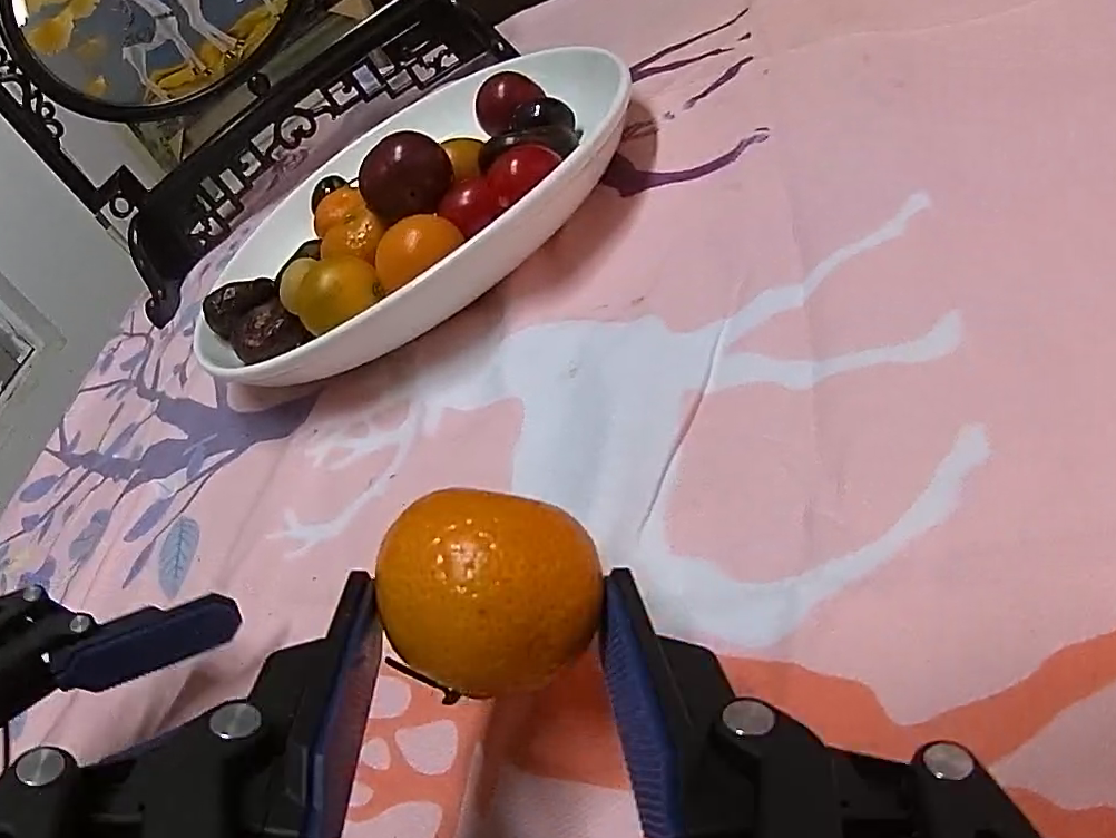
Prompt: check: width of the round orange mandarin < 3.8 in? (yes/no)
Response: Yes

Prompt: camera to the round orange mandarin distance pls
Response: From the lens, the round orange mandarin is about 4.2 in away.

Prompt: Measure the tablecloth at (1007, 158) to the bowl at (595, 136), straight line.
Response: The distance of the tablecloth from the bowl is about 5.8 in.

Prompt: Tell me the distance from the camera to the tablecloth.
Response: In this image, the depth of the tablecloth is roughly 6.2 in.

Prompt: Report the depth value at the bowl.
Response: The camera is separated from the bowl by 9.4 in.

